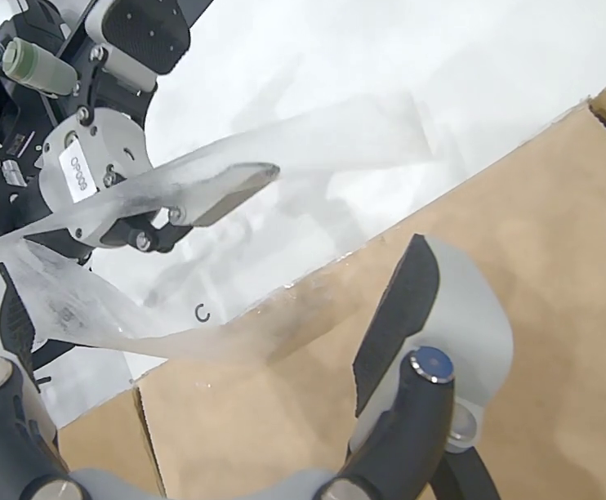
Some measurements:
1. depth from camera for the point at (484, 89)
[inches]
11.5in
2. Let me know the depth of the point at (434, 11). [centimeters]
30.4cm
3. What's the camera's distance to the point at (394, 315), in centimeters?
9.5cm
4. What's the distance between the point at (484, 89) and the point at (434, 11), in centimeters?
7.4cm
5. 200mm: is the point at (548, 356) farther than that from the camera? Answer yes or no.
No
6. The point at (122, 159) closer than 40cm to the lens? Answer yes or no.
Yes
